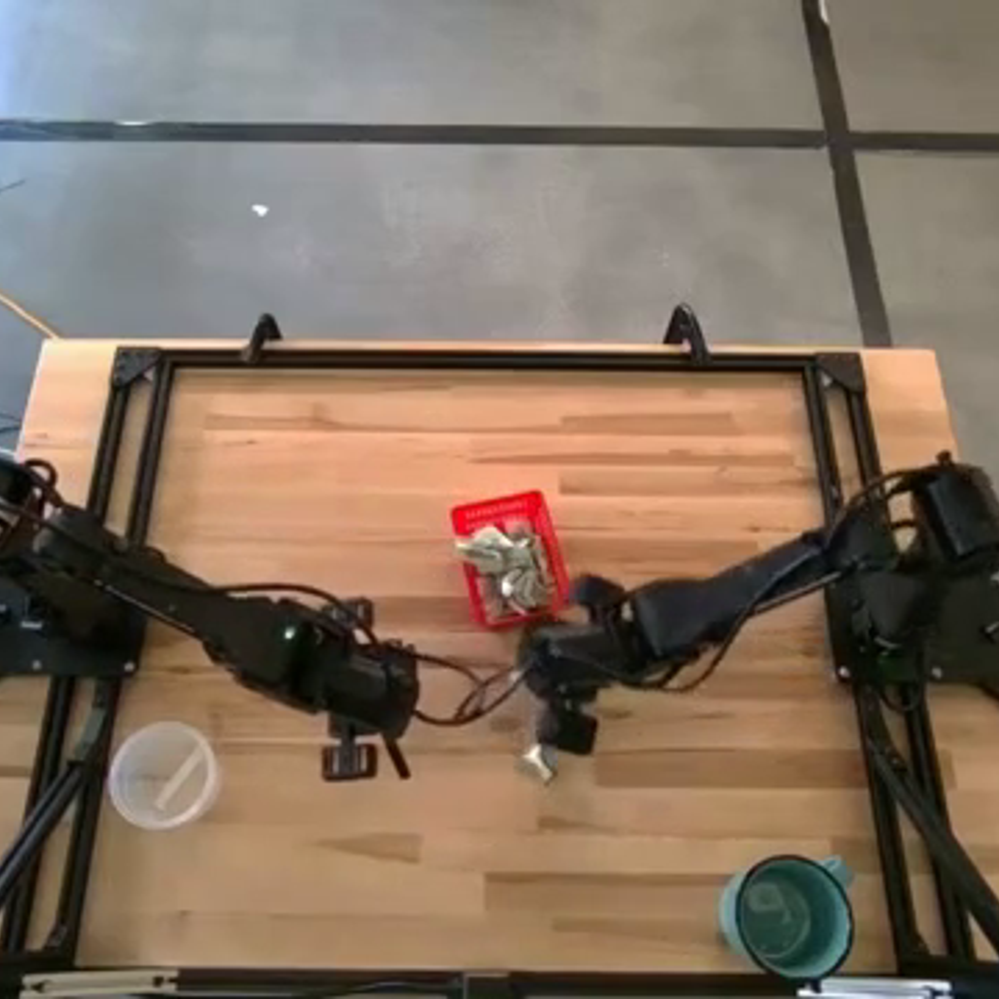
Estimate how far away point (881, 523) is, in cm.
67.6
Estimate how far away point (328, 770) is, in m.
0.863
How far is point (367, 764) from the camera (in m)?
0.858
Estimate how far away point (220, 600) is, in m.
0.715
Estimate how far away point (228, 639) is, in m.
0.712
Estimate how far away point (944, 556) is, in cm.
69.2
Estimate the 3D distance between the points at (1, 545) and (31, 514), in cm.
4.4
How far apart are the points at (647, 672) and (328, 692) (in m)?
0.278
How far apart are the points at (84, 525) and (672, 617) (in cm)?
48.3
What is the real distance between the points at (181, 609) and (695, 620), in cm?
42.3
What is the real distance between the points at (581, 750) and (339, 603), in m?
0.288
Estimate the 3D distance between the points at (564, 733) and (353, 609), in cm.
24.8
